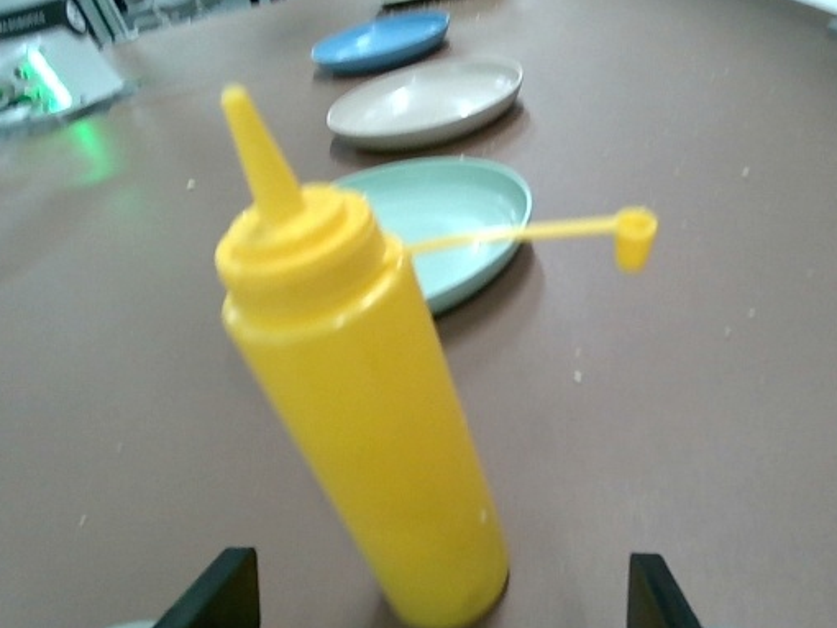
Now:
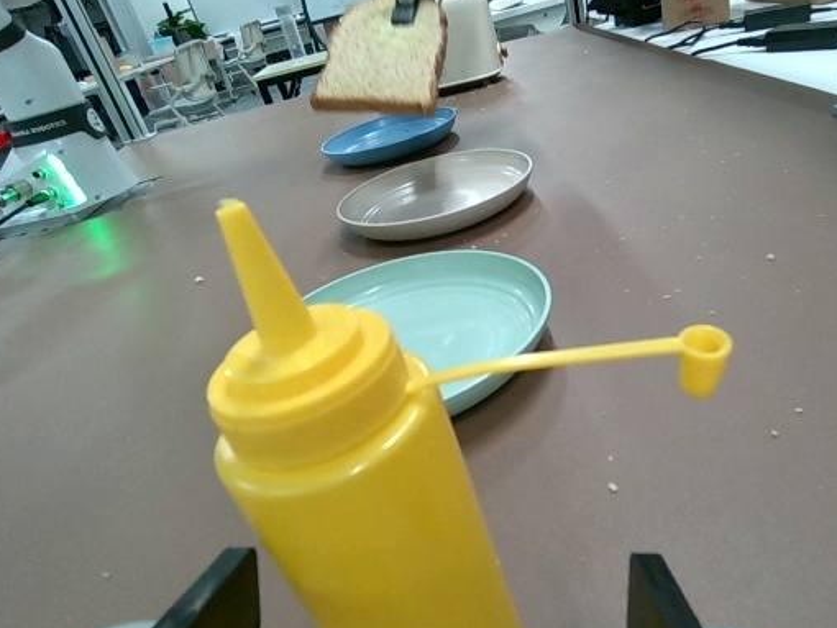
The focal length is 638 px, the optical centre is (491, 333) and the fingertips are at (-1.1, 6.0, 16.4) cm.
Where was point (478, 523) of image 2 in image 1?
[446, 381]
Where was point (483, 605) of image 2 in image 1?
[450, 451]
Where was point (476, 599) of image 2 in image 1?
[444, 445]
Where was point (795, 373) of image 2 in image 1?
[753, 279]
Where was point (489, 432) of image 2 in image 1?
[471, 326]
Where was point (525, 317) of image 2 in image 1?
[507, 226]
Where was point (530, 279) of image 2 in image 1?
[514, 190]
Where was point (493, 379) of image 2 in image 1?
[476, 279]
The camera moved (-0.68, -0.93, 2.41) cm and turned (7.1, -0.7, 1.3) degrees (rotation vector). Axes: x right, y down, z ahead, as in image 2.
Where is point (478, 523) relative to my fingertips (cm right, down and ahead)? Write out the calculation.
Same point in image 1: (446, 381)
Lens distortion: small
Corrected for the turn = (446, 381) rotated by (-7.1, 0.7, -1.3) degrees = (455, 463)
Parallax in y = 463 − 523 = -60 px
Pixels from centre = 463 − 333 = 130 px
Depth = (focal length × move down − pixels from centre × move ahead) ÷ parallax = (638 × (-0.93) − 130 × 2.41) ÷ (-60) = (-593.34 − 313.3) ÷ (-60) = -906.64 ÷ (-60) = 15.1 cm
Right of the camera = (x − centre x) × depth ÷ focal length = (478 − 491) × 15.1 ÷ 638 = -0.3 cm
Down from the camera = (y − centre y) × depth ÷ focal length = (523 − 333) × 15.1 ÷ 638 = 4.5 cm
Offset = (right, down, depth) − fingertips = (-0.3, 4.5, 15.1) − (-1.1, 6.0, 16.4) = (0.8, -1.5, -1.3) cm
Between the fingers? maybe
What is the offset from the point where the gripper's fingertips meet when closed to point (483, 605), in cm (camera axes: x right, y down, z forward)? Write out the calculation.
Same point in image 1: (450, 451)
Lens distortion: small
Corrected for the turn = (450, 451) rotated by (-7.1, 0.7, -1.3) degrees = (460, 536)
Parallax in y = 536 − 605 = -69 px
Pixels from centre = 536 − 333 = 203 px
Depth = (focal length × move down − pixels from centre × move ahead) ÷ parallax = (638 × (-0.93) − 203 × 2.41) ÷ (-69) = (-593.34 − 489.23) ÷ (-69) = -1082.57 ÷ (-69) = 15.7 cm
Right of the camera = (x − centre x) × depth ÷ focal length = (483 − 491) × 15.7 ÷ 638 = -0.2 cm
Down from the camera = (y − centre y) × depth ÷ focal length = (605 − 333) × 15.7 ÷ 638 = 6.7 cm
Offset = (right, down, depth) − fingertips = (-0.2, 6.7, 15.7) − (-1.1, 6.0, 16.4) = (0.9, 0.7, -0.7) cm
Between the fingers? yes
